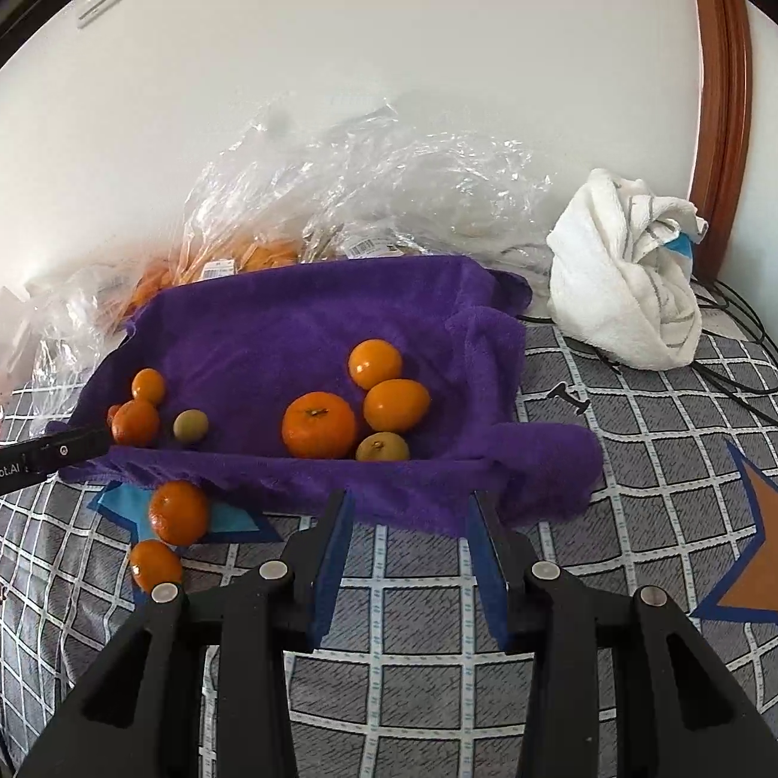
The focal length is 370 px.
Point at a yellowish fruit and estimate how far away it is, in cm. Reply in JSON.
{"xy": [383, 447], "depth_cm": 18.7}
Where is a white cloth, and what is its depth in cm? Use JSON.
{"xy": [622, 295], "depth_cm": 20.9}
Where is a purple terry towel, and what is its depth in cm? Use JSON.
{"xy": [237, 347], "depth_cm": 29.1}
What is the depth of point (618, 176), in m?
0.35
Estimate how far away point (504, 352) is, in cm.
21.9
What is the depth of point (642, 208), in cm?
21.8
